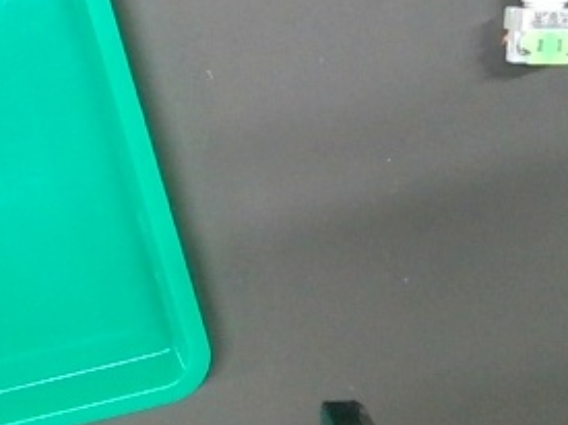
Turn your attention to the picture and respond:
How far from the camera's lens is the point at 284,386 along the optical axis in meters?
0.592

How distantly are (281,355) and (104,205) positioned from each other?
167 millimetres

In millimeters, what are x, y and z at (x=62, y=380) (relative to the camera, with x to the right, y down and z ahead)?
(-158, 121, 564)

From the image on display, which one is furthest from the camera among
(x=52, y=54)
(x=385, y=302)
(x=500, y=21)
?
(x=385, y=302)

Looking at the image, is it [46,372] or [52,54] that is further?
[46,372]

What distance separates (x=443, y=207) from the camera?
56.7 centimetres

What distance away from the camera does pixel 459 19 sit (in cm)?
53.1

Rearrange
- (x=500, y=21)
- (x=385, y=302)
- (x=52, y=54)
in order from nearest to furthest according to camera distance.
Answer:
(x=52, y=54), (x=500, y=21), (x=385, y=302)

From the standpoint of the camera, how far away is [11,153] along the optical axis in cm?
51.6

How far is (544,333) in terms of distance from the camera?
60.4cm

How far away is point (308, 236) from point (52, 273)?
0.586 feet

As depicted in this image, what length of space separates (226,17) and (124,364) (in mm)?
252

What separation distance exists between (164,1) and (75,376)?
272mm

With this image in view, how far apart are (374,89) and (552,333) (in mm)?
217

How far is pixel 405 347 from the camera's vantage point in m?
0.594

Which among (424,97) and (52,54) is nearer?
(52,54)

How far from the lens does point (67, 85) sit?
507 millimetres

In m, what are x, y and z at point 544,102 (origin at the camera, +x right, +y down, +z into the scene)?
(0.167, -0.073, 0.554)

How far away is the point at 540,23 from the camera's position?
510mm

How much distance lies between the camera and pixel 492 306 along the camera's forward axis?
59.3 cm

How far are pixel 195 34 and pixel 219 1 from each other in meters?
0.026

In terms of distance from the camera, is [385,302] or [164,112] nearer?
[164,112]

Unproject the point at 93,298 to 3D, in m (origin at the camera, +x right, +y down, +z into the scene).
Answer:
(-0.133, 0.060, 0.553)
